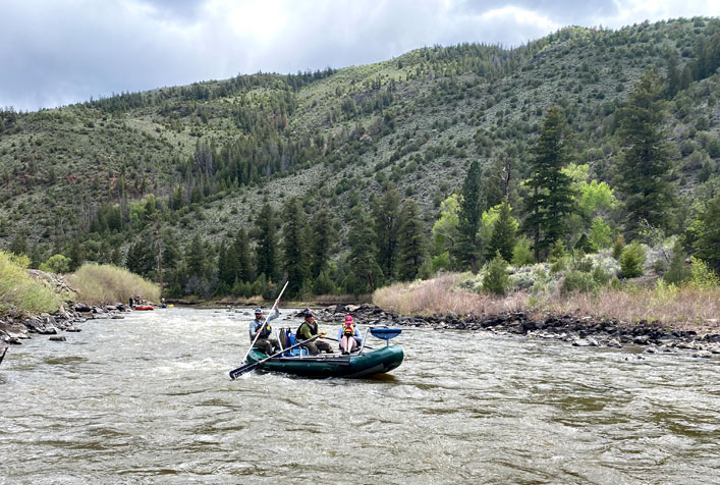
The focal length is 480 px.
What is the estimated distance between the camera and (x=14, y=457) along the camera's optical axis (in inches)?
292

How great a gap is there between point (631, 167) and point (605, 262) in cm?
1278

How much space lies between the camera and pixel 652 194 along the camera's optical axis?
125ft

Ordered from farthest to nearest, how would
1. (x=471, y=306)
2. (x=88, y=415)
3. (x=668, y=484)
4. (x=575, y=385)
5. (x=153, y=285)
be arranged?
1. (x=153, y=285)
2. (x=471, y=306)
3. (x=575, y=385)
4. (x=88, y=415)
5. (x=668, y=484)

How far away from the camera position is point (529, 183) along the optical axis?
141 feet

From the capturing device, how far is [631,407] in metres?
10.5

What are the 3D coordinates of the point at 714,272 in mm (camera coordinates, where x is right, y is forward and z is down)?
(18188, 24828, 1542)

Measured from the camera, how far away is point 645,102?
39.7 meters

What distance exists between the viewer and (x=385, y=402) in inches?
441

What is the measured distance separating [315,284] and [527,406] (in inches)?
2123

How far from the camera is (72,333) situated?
24.7 meters

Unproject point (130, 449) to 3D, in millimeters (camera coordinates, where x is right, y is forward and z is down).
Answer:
(-3711, 7836, 3357)

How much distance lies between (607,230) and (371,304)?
24665 millimetres

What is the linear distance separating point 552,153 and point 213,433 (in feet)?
132

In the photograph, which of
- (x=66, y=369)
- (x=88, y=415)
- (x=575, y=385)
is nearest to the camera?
(x=88, y=415)

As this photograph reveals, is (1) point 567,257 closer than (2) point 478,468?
No

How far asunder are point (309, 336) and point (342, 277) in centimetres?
5061

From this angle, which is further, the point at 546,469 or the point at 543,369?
the point at 543,369

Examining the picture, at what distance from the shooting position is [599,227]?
48.0 meters

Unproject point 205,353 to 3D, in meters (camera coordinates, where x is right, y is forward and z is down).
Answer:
(-6.13, 19.16, 4.38)

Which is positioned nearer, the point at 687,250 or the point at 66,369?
the point at 66,369

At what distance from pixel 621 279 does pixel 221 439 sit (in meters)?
27.7

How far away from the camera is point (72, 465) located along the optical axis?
713 centimetres
